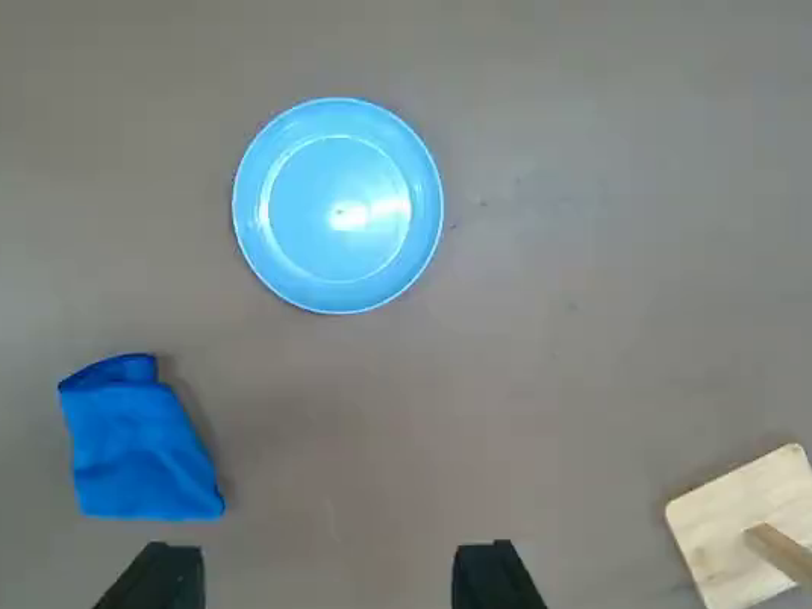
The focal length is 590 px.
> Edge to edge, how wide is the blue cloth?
4.9 inches, roughly.
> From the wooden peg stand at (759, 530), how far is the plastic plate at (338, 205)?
~22.1 inches
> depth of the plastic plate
It's about 22.2 inches away.
